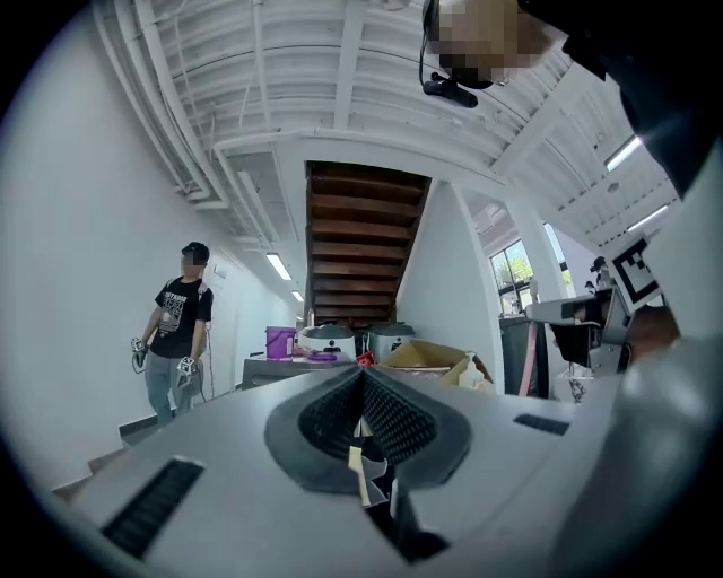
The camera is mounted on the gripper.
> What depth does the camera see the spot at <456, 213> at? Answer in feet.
The spot at <456, 213> sits about 4.5 ft away.
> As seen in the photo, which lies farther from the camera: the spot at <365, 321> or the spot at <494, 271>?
The spot at <494, 271> sits farther back.
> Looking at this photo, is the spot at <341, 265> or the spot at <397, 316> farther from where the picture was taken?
The spot at <397, 316>.
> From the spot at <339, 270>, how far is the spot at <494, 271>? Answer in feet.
My estimate is 16.7 ft.
